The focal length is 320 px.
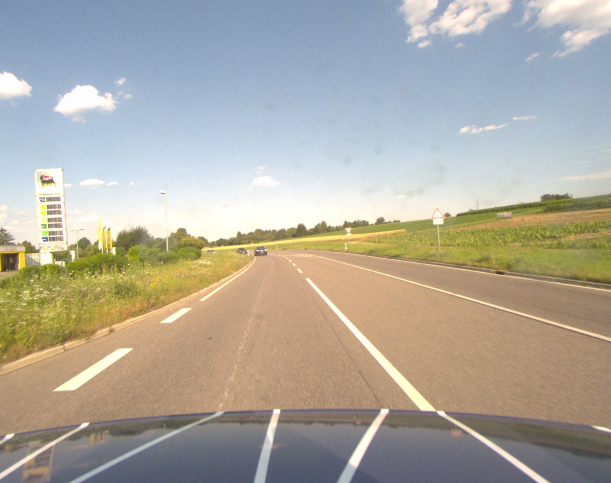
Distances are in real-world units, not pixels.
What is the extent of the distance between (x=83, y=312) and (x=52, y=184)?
1593 cm

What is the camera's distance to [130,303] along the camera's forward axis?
812 centimetres

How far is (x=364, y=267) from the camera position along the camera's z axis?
19.4 m

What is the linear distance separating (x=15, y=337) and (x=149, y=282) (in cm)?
659

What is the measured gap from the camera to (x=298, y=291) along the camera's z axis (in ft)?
35.7

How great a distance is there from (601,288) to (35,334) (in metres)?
13.0

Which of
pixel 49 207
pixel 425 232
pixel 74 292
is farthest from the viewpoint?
pixel 425 232

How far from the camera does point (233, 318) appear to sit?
729 cm

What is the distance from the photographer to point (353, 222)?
4426 cm

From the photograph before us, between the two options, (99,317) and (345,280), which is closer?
(99,317)

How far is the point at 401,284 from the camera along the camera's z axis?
11.8 m

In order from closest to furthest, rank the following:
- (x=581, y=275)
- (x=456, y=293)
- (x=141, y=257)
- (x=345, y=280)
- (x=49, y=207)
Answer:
1. (x=456, y=293)
2. (x=581, y=275)
3. (x=345, y=280)
4. (x=49, y=207)
5. (x=141, y=257)

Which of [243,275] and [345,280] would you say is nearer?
[345,280]

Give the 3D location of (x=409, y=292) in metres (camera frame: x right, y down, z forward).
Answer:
(3.13, 1.56, 10.06)

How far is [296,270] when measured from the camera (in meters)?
19.3

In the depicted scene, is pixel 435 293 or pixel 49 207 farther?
pixel 49 207

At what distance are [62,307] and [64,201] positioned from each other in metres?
15.2

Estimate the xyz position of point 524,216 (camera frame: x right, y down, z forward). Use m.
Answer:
(46.57, -5.19, 73.38)

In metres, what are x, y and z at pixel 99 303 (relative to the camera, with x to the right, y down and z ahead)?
(-4.85, 1.46, 7.02)

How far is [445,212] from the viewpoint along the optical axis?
67.0ft

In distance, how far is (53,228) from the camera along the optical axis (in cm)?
1778

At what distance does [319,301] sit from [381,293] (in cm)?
228

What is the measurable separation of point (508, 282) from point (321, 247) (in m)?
44.5
